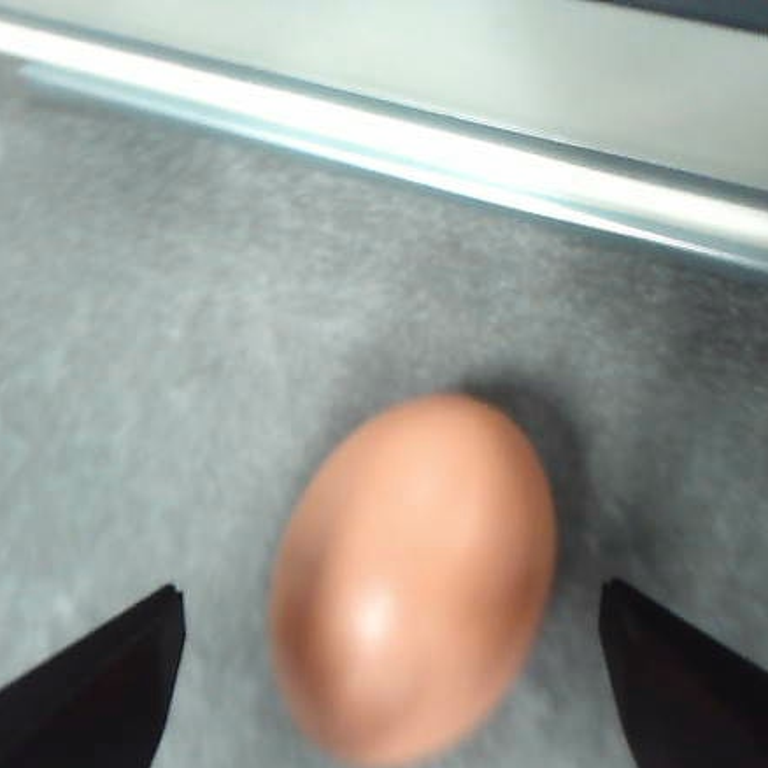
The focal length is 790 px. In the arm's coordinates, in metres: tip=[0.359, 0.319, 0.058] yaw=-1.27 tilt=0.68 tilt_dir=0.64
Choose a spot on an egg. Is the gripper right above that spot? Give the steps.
Egg: at (416, 579)
Where the gripper would land: (395, 608)
Offset right in the picture ≈ 0.005 m
Offset up in the picture ≈ 0.004 m
Picture right, in the arm's axes = (cos(yaw), sin(yaw)) = (cos(-1.27), sin(-1.27)) = (0.296, -0.955)
Picture up, in the arm's axes = (-sin(yaw), cos(yaw)) = (0.955, 0.296)
Move = offset right × picture right + offset up × picture up = 0.005 × (0.296, -0.955) + 0.004 × (0.955, 0.296) = (0.005, -0.004) m
Target = tip + move = (0.359, 0.319) + (0.005, -0.004) = (0.364, 0.315) m
Distance to move = √(0.005² + (-0.004)²) = 0.006 m
Lined up (within 0.02 m)? 0.006 < 0.02, so yes
